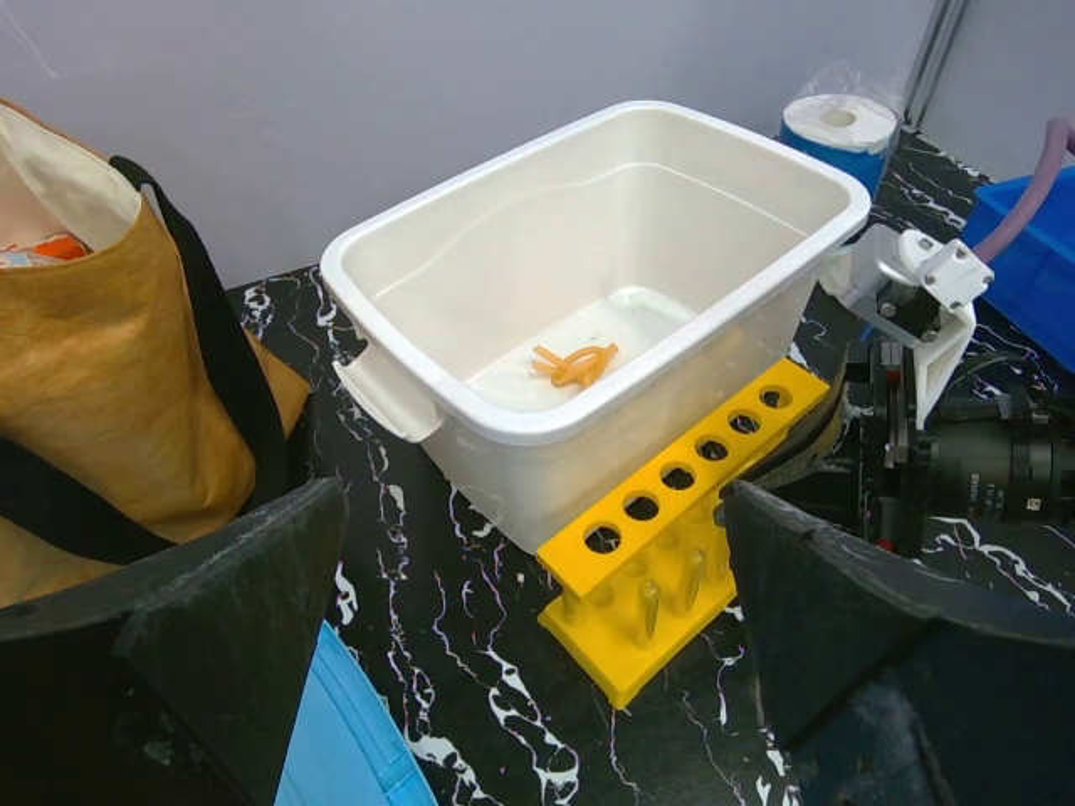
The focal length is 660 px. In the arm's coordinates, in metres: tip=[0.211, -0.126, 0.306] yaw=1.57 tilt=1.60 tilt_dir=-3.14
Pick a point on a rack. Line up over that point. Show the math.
Rack: pixel (689, 504)
Where the gripper would land: (567, 792)
Gap right in the picture ≈ 0.077 m
Gap up in the picture ≈ 0.133 m
Picture right, in the arm's axes = (cos(yaw), sin(yaw)) = (cos(1.57), sin(1.57)) = (0.001, 1.000)
Picture up, in the arm's axes = (-sin(yaw), cos(yaw)) = (-1.000, 0.001)
Move = gap right × picture right + gap up × picture up = 0.077 × (0.001, 1.000) + 0.133 × (-1.000, 0.001) = (-0.133, 0.077) m
Target = tip + move = (0.211, -0.126) + (-0.133, 0.077) = (0.078, -0.049) m
Distance to move = √((-0.133)² + 0.077²) = 0.154 m
Lined up before moving (within 0.02 m)? 0.154 ≥ 0.02, so no
